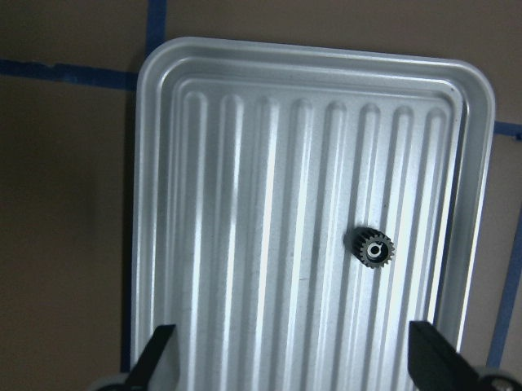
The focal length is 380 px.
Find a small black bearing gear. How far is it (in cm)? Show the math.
Pixel: (372, 248)
Edge pixels: (353, 242), (392, 254)
Size in pixels = sqrt((392 - 353)^2 + (254 - 242)^2) = 41 px
Actual size: about 2.3 cm
Depth = focal length * actual size / size in pixels = 380 * 2.3 / 41 = 21.3 cm
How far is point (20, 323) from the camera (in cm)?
22.0
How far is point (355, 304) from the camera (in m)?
0.23
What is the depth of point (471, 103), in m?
0.22
